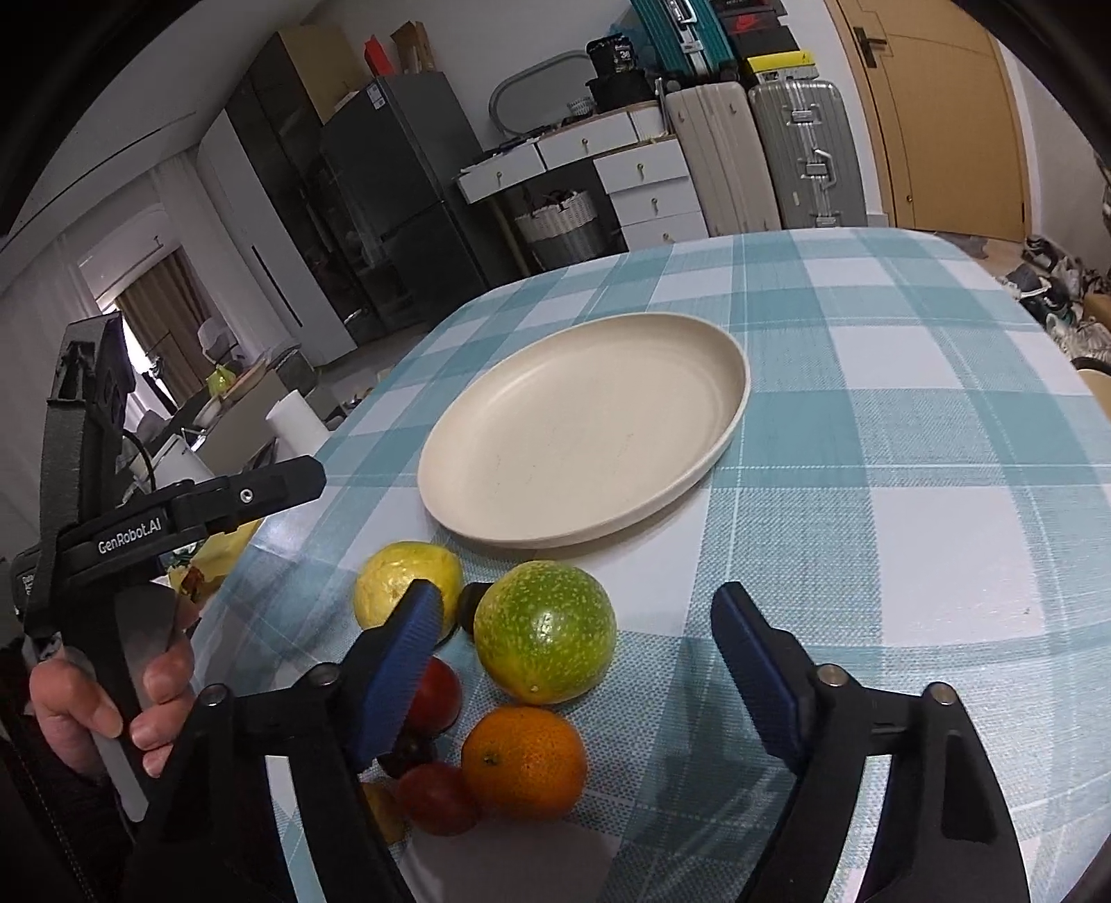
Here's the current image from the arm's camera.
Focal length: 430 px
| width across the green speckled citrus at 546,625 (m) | 0.045 |
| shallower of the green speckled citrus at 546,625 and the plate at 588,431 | green speckled citrus |
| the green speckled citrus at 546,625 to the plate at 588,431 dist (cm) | 14.7 |
